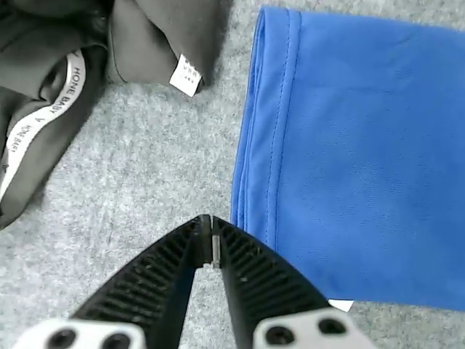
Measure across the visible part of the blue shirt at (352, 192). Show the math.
True size ≈ 15.5 cm
Endpoints: (343, 299), (369, 16)
Apparent size = √((369 − 343)² + (299 − 16)²) = 284 px
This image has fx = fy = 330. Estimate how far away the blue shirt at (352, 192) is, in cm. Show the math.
Depth = focal length × true size ÷ apparent size = 330 × 15.5 ÷ 284 = 18.0 cm
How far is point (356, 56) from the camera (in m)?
0.173
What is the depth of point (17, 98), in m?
0.171
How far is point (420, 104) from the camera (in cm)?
17.9
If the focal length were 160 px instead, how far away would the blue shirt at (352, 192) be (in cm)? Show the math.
Depth = focal length × true size ÷ apparent size = 160 × 15.5 ÷ 284 = 8.7 cm
